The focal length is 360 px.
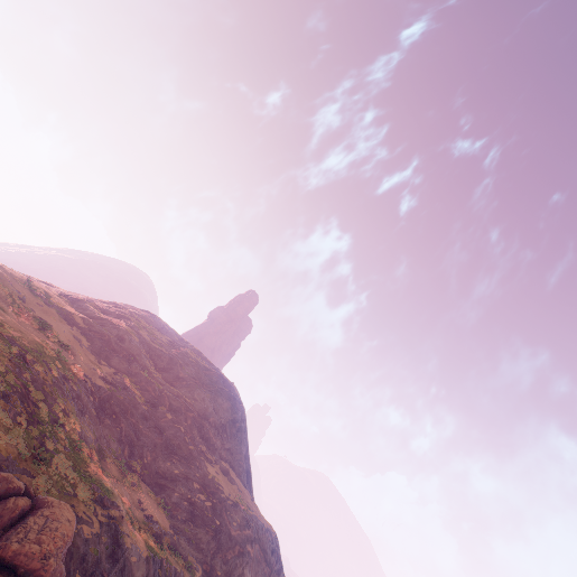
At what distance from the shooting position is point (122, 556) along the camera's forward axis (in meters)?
18.5

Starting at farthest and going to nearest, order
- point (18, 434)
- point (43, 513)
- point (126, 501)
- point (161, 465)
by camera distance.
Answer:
1. point (161, 465)
2. point (126, 501)
3. point (18, 434)
4. point (43, 513)

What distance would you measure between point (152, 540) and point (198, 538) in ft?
19.5

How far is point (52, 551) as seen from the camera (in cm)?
1322

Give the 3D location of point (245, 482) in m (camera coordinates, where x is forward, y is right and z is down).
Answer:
(46.49, -5.68, 26.28)

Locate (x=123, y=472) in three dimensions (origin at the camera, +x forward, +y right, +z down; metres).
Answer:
(27.10, -12.57, 14.25)

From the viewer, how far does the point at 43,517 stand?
46.2 ft

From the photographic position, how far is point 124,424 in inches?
1236

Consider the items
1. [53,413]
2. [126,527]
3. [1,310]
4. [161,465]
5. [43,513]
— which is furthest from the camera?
[161,465]

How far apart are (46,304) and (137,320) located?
18.4 m

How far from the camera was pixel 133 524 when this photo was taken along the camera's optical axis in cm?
2196

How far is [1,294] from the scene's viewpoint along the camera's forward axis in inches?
1100

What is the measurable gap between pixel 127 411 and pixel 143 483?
6792 millimetres

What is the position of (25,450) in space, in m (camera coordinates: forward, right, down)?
(17.34, -12.62, 7.94)

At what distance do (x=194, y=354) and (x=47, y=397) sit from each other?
3859 centimetres

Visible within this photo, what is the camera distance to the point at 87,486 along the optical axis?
1954cm

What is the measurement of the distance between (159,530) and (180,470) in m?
8.74

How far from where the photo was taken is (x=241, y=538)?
31771 millimetres

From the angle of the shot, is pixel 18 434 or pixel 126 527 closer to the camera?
pixel 18 434

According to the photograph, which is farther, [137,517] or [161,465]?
[161,465]

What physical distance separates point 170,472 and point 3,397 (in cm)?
1777

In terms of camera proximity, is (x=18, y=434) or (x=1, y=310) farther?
(x=1, y=310)

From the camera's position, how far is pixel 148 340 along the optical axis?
48697 mm
